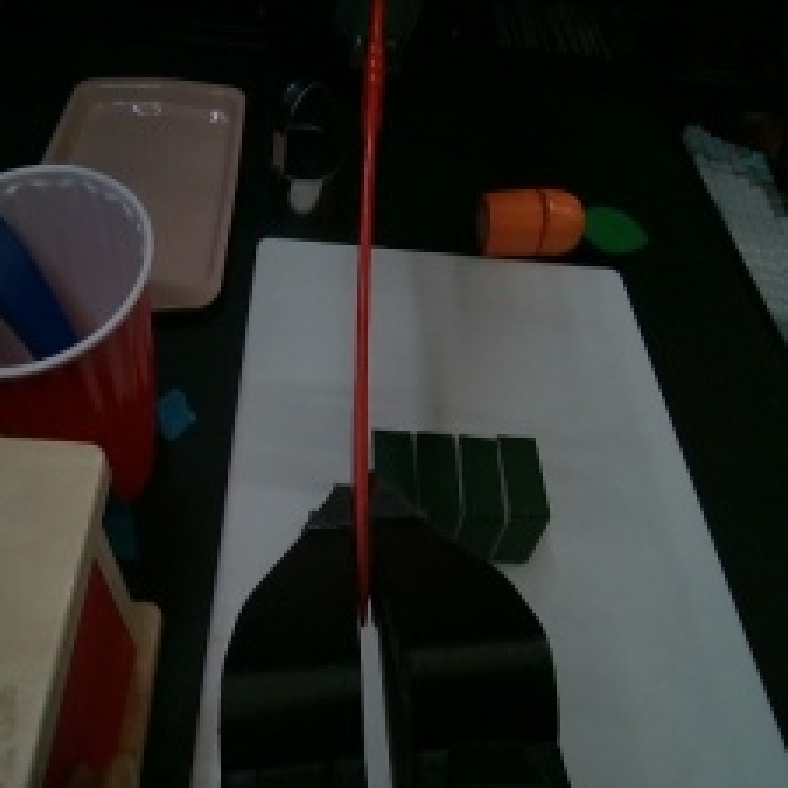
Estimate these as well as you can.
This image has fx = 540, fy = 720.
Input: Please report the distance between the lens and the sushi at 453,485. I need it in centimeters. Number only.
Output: 24.5
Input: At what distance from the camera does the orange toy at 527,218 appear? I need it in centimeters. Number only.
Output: 36.7
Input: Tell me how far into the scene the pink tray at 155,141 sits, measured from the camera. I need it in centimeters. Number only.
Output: 41.2
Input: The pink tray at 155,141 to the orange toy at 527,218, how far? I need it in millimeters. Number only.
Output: 279
